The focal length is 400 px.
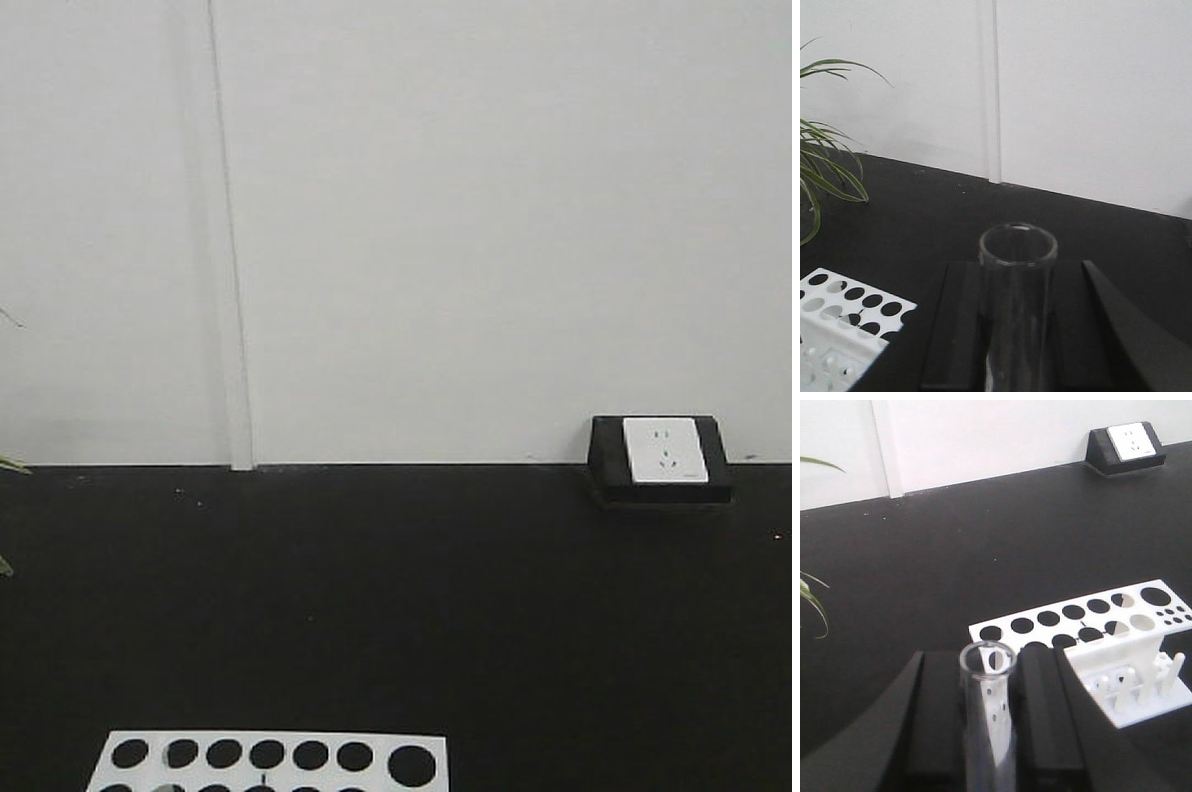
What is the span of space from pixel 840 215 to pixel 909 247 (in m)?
0.200

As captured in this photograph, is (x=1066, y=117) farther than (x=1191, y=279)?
Yes

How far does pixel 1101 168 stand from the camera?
2.717 ft

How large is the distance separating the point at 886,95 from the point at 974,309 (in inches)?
38.91

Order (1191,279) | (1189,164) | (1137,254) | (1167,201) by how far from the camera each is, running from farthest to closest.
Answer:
(1167,201), (1189,164), (1137,254), (1191,279)

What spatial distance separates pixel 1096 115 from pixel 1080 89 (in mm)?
60

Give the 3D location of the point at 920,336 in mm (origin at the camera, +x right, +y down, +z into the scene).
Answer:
(-15, 28, 82)

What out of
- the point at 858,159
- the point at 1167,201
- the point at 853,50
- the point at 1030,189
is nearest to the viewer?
the point at 1167,201

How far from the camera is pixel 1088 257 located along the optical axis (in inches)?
26.99

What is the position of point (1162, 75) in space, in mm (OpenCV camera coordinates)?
(293, -213, 699)

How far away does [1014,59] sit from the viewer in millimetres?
812

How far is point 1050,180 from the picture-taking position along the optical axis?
2.945ft

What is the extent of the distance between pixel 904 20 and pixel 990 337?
3.009ft

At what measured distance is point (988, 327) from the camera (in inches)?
3.73

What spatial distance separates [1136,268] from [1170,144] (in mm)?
250

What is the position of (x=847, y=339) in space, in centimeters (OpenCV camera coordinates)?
(-15.3, 14.8, 43.3)

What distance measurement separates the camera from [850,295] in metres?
0.495

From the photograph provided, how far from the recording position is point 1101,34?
2.349 ft

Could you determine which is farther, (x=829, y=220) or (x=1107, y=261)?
(x=829, y=220)

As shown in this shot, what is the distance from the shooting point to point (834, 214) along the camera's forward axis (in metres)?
0.841

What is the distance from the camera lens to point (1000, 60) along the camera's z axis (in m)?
0.827

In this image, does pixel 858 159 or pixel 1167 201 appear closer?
pixel 1167 201

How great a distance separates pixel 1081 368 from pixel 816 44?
114.7 centimetres
